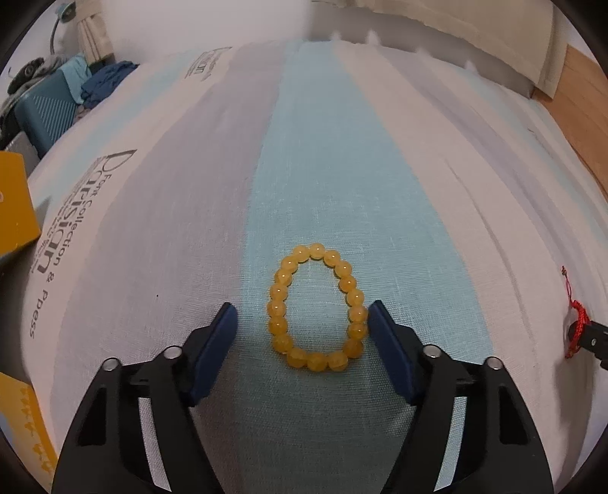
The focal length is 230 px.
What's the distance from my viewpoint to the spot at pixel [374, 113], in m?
Estimated at 0.268 m.
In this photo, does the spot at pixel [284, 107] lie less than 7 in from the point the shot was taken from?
No
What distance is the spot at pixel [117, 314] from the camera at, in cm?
Around 10.8 cm.
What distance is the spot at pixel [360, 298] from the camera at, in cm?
12.0 cm, roughly.
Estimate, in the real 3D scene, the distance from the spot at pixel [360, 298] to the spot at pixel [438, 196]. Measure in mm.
Around 124 mm.
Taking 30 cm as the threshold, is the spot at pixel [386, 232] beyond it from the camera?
No
